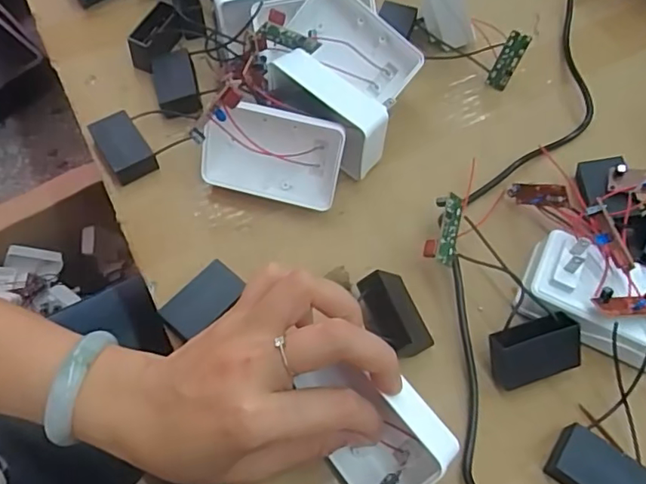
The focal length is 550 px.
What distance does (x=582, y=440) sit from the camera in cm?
29.1

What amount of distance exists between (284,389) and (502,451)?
14.0 centimetres

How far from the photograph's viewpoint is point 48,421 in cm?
27.4

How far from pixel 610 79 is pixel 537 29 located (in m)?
0.075

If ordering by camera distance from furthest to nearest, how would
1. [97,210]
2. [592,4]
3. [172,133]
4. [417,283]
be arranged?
[97,210] > [592,4] > [172,133] > [417,283]

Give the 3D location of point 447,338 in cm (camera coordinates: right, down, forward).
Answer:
(7.6, 5.8, 33.4)

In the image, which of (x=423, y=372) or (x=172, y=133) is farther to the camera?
(x=172, y=133)

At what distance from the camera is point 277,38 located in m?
0.368

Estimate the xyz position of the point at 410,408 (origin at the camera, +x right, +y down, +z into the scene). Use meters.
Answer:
(0.042, 0.080, 0.262)

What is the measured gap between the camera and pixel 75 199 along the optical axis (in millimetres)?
989

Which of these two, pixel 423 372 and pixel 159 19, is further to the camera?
pixel 159 19

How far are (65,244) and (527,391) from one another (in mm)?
906

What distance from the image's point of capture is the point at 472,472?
29.7 centimetres

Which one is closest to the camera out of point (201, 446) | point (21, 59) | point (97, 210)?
point (201, 446)

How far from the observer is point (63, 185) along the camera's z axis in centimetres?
102.2

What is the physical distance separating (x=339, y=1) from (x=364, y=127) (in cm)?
10.9

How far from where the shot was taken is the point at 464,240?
1.177 ft

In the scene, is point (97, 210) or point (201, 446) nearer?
point (201, 446)

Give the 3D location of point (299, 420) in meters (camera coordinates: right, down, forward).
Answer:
(-0.010, 0.078, 0.241)

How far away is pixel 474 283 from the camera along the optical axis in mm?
347

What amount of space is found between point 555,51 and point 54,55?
0.403 meters

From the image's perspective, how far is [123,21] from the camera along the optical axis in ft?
1.504

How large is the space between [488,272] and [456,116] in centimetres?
15.1
